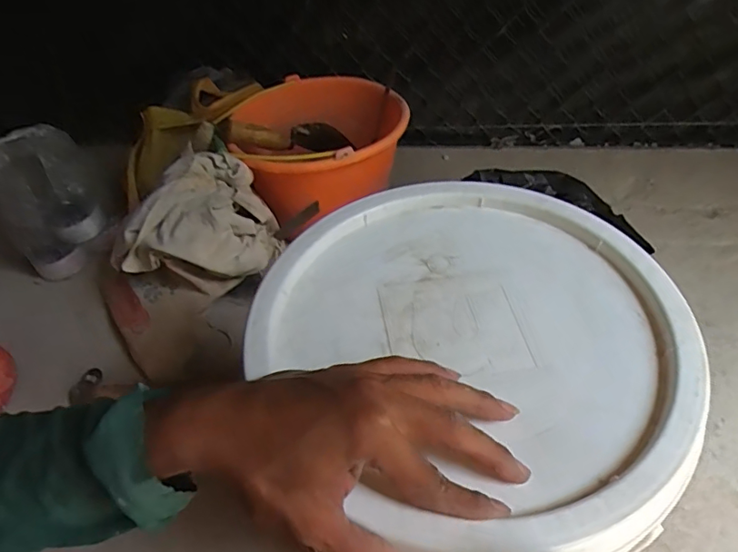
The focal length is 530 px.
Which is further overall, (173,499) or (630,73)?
(630,73)

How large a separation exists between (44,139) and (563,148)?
102.1 centimetres

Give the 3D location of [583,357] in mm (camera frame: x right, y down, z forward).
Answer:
(145, 55, 361)

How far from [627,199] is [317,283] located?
2.729 ft

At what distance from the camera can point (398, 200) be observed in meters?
0.46

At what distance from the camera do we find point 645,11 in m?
1.04

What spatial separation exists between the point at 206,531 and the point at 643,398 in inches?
21.03

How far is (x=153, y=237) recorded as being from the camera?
0.75m

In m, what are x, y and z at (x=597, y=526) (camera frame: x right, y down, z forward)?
(0.117, 0.128, 0.273)

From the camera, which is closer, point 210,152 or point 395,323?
point 395,323

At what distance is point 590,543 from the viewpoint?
0.27m

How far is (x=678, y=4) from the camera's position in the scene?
40.46 inches

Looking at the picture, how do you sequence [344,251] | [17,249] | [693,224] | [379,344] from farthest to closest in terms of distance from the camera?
[693,224] → [17,249] → [344,251] → [379,344]

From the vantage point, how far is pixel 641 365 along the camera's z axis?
1.148 ft

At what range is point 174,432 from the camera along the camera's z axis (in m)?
0.28

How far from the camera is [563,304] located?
0.39 meters

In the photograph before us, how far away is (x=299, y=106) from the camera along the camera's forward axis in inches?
38.39

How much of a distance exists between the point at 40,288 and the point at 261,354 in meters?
0.74

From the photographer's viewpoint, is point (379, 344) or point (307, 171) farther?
point (307, 171)

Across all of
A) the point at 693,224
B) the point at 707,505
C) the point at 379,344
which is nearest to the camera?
the point at 379,344

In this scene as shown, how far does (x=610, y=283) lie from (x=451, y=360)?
0.455 feet

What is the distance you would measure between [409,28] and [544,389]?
1.03 meters

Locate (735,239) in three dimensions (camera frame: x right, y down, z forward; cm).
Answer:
(64.1, -6.4, 93.5)
